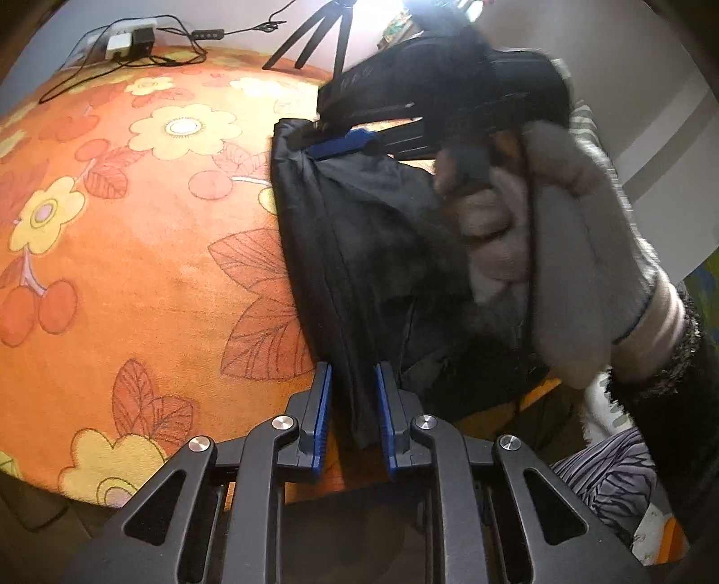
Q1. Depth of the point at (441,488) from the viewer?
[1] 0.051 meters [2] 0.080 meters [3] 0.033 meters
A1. [1]

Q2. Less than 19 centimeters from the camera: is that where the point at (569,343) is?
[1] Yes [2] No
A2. [1]

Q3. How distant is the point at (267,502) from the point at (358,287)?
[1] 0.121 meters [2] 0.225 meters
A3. [1]

